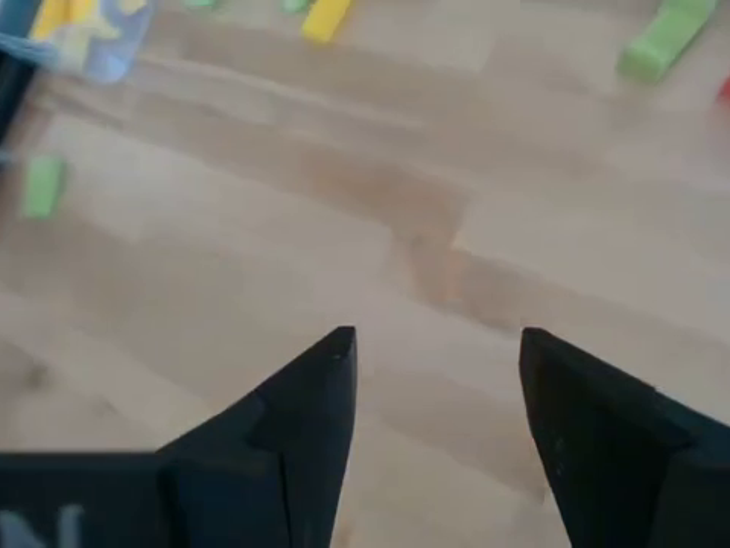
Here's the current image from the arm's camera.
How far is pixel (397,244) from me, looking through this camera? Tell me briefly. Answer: Seen from the camera, pixel (397,244) lies at a depth of 389 millimeters.
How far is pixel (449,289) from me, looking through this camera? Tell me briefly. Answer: Seen from the camera, pixel (449,289) lies at a depth of 367 millimeters.
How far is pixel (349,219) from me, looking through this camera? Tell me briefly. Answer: Seen from the camera, pixel (349,219) lies at a depth of 408 millimeters.
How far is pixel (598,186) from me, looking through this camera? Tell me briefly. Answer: Seen from the camera, pixel (598,186) lies at a depth of 343 millimeters.
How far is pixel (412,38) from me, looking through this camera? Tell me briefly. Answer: Seen from the camera, pixel (412,38) lies at a depth of 420 millimeters.
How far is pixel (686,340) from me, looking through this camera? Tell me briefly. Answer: Seen from the camera, pixel (686,340) lies at a depth of 304 millimeters.
